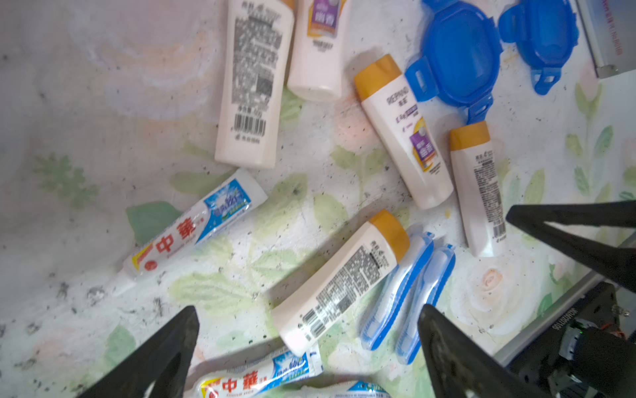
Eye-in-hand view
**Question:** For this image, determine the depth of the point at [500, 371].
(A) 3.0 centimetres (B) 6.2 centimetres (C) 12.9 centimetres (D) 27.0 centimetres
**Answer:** B

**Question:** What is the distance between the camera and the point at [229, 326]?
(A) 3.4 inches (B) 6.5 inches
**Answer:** B

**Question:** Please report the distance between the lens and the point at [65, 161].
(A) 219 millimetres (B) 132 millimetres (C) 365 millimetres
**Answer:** B

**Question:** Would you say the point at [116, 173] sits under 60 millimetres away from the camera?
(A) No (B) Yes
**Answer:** A

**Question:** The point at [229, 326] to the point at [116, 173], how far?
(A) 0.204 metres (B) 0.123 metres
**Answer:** B

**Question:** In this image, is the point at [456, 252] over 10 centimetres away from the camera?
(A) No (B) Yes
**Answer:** B

